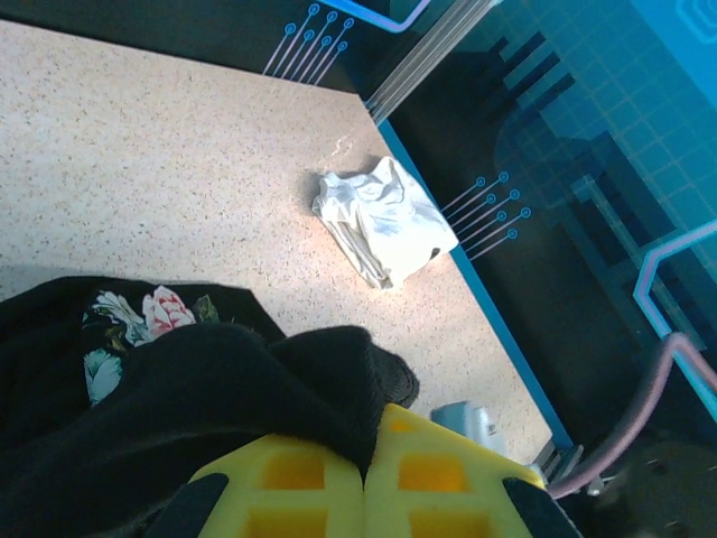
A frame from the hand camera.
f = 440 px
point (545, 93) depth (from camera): 69 centimeters
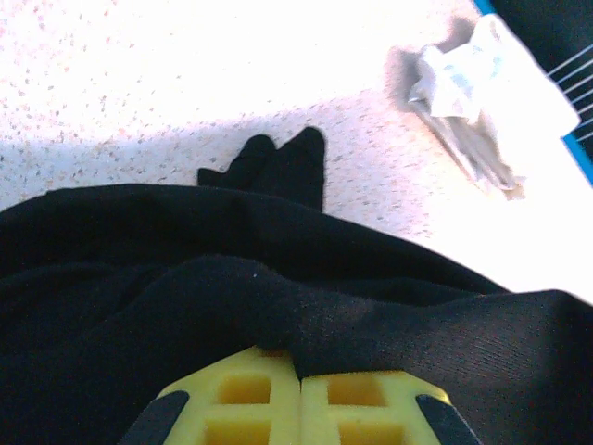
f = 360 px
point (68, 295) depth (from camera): 15 centimeters
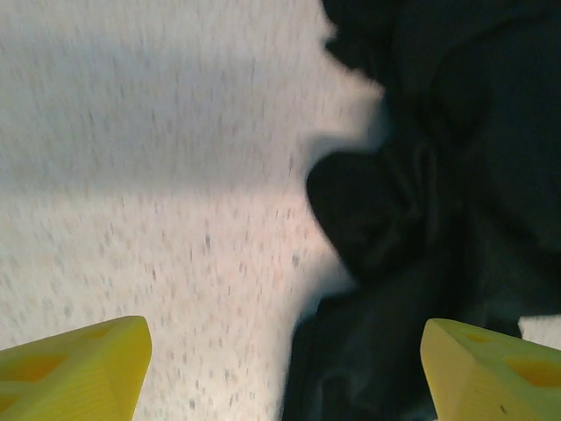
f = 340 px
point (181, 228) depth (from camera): 23 centimeters
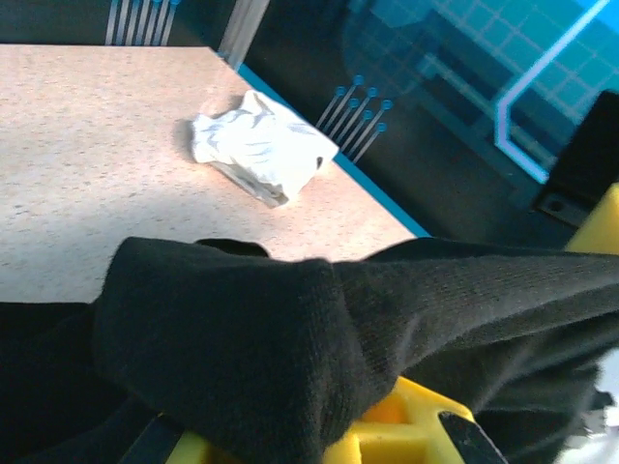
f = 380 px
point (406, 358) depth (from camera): 6 centimeters
